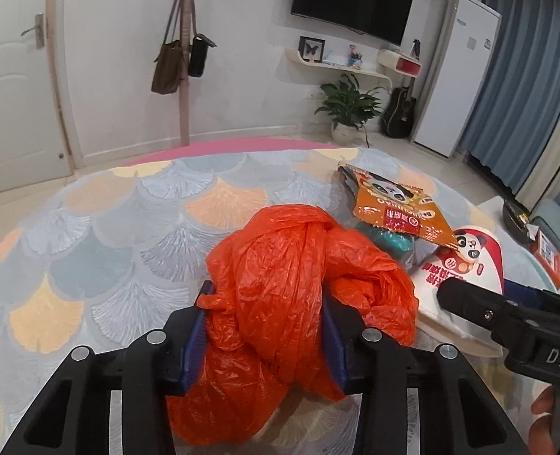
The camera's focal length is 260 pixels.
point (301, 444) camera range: 90 millimetres
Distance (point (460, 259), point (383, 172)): 137 millimetres
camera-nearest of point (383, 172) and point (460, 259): Point (460, 259)
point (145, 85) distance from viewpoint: 1162 millimetres
